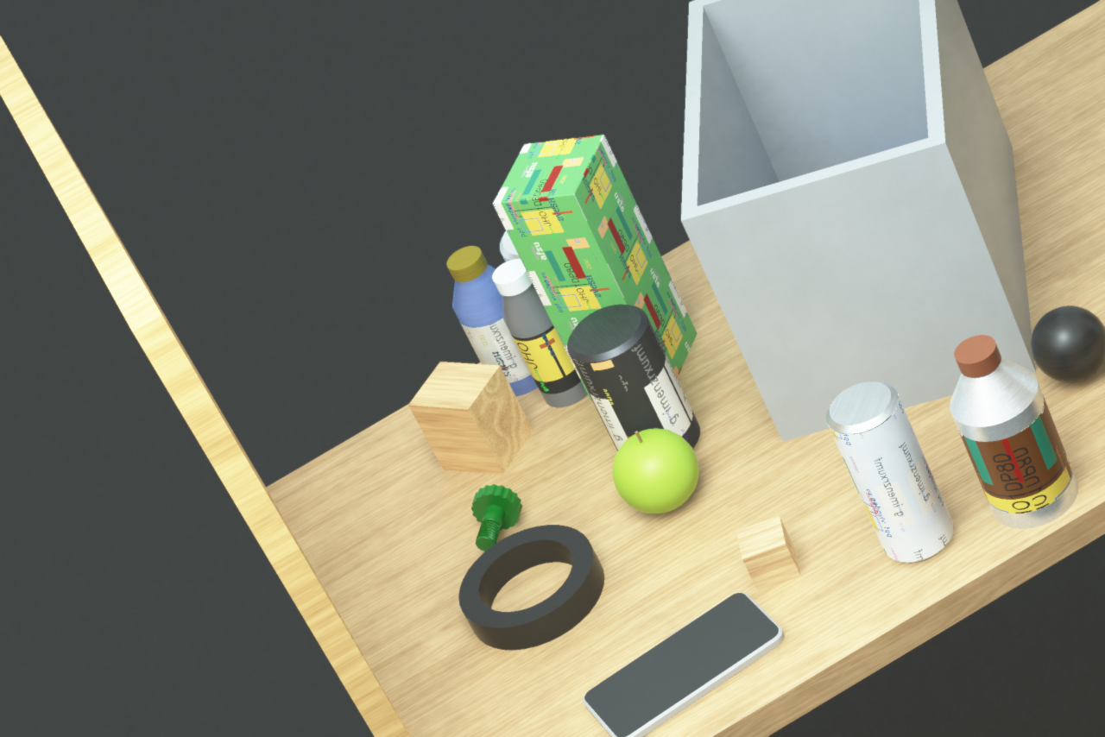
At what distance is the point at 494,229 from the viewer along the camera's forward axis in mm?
4033

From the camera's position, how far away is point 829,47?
2597mm

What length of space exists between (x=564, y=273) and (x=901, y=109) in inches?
12.70

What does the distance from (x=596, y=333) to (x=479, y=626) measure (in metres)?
0.24

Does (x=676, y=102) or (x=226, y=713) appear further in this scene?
(x=676, y=102)

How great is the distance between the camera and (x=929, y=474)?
2.29 m

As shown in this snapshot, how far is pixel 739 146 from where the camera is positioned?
256.5cm

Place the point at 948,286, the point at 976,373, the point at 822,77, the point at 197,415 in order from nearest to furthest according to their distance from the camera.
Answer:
the point at 197,415, the point at 976,373, the point at 948,286, the point at 822,77

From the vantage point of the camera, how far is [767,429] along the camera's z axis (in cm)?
249.8

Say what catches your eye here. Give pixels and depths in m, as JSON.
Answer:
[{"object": "bottle", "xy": [1010, 437], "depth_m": 2.245}, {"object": "bolt", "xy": [495, 513], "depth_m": 2.507}]

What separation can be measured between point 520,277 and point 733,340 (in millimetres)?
183

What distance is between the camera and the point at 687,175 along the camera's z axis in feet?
7.87

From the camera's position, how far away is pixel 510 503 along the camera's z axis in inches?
98.77

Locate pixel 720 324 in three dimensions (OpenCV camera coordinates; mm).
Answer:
(136, -36, 2628)

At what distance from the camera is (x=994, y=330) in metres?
2.40

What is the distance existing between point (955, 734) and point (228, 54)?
78.48 inches

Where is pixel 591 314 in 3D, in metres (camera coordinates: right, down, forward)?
(0.030, -0.041, 2.487)
